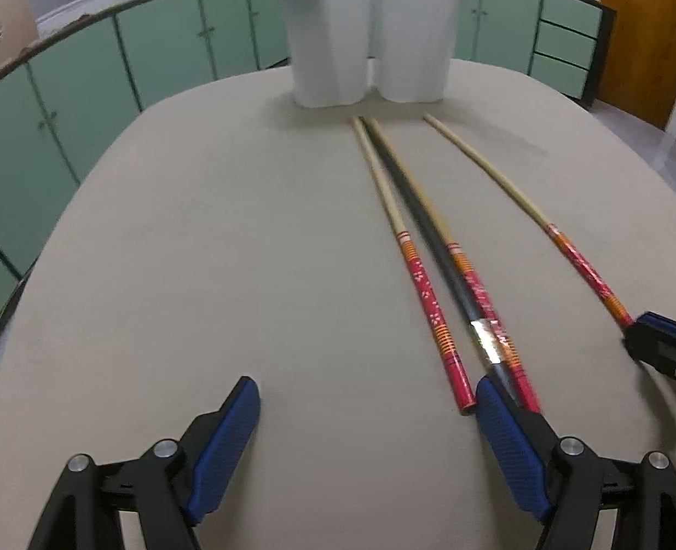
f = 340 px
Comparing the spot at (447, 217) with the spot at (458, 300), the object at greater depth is the spot at (447, 217).
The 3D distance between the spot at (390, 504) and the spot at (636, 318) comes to 5.4 in.
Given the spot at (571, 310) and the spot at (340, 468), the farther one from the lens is the spot at (571, 310).
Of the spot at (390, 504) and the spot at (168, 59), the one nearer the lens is the spot at (390, 504).
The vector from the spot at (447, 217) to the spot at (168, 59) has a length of 65.8 in.
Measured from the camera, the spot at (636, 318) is 4.4 in away.
